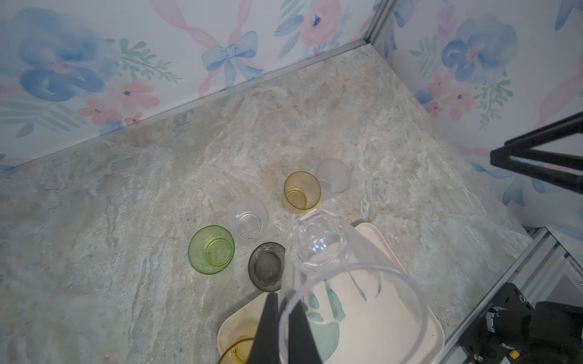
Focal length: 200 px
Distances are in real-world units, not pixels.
pixel (x=101, y=210) ↔ pixel (x=403, y=157) distance:
69.2 cm.
pixel (x=244, y=238) ↔ pixel (x=145, y=269) distance:
18.3 cm.
pixel (x=366, y=147) ↔ pixel (x=166, y=211) distance:
48.7 cm.
range to pixel (x=166, y=211):
41.1 cm.
pixel (x=201, y=262) depth from viewpoint:
38.5 cm.
pixel (x=101, y=210) depth estimate:
39.3 cm.
pixel (x=403, y=157) depth from viewpoint:
54.3 cm.
pixel (x=244, y=238) or pixel (x=366, y=147) farther away:
Pixel (x=366, y=147).
